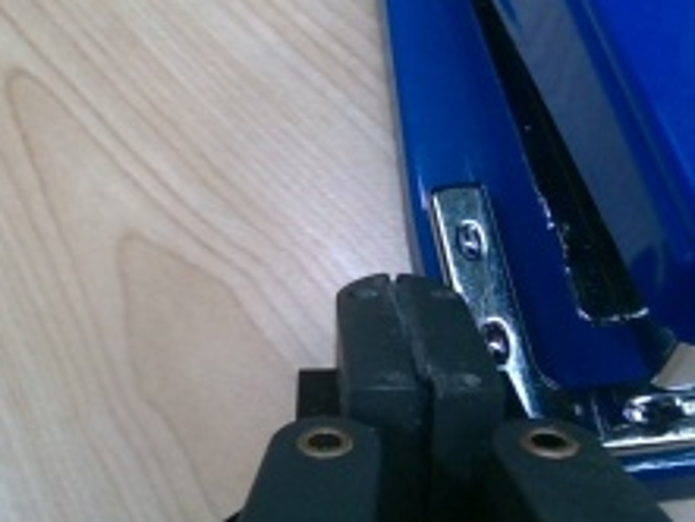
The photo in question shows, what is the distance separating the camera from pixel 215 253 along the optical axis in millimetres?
128

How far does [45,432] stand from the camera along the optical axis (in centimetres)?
11.2

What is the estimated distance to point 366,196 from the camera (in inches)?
5.19

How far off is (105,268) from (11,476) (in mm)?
40

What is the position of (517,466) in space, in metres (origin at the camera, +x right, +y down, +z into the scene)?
(0.017, 0.020, 0.067)

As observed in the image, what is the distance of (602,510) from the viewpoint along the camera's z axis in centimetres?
6.0

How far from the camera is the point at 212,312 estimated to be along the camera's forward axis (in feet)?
0.40

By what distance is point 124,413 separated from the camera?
112mm

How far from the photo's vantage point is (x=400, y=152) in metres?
0.13

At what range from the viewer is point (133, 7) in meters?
0.17

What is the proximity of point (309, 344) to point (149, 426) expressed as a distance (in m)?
0.03

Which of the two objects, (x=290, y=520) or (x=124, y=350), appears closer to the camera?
(x=290, y=520)

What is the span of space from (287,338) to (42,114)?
8.1 cm

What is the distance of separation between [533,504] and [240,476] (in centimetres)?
5.6

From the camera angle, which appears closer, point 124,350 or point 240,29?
point 124,350

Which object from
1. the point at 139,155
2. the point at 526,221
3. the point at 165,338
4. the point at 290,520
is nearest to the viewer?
the point at 290,520

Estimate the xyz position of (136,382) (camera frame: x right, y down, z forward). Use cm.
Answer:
(-3.6, 2.1, 11.5)
